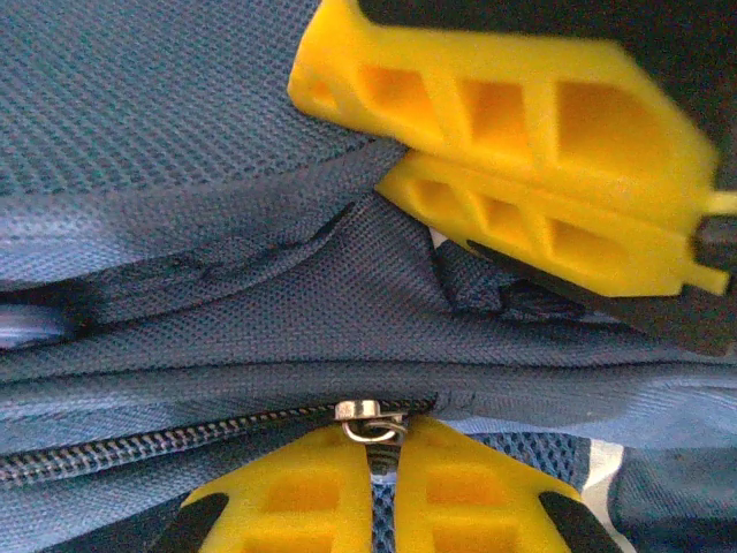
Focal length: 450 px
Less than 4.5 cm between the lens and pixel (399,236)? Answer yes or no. no
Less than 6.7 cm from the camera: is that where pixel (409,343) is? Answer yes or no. no
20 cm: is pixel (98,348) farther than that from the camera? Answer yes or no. no
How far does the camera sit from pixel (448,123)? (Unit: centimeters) 5 cm
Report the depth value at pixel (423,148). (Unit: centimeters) 6 cm
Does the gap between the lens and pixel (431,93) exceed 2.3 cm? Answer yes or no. yes
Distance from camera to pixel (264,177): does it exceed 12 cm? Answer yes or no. no
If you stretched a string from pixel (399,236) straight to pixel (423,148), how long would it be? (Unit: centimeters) 3 cm
